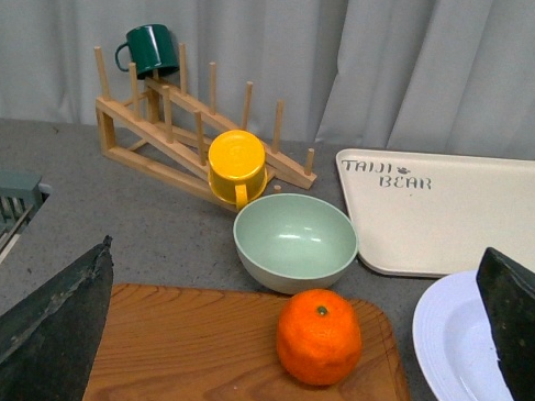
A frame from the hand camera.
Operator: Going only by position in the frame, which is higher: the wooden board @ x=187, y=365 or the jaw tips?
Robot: The jaw tips
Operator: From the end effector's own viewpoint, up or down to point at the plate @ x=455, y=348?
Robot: Down
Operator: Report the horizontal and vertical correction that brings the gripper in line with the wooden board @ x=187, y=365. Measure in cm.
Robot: Left: 6.7 centimeters, down: 27.2 centimeters
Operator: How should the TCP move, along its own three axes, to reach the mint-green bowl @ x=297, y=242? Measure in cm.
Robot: Right: 4.6 centimeters, down: 26.4 centimeters, forward: 34.4 centimeters
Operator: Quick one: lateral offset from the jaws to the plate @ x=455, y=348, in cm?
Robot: Right: 18.5 centimeters
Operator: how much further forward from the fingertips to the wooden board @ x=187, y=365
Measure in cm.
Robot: Approx. 17.7 centimeters
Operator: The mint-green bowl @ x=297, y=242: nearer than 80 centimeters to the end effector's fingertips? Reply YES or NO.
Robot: YES
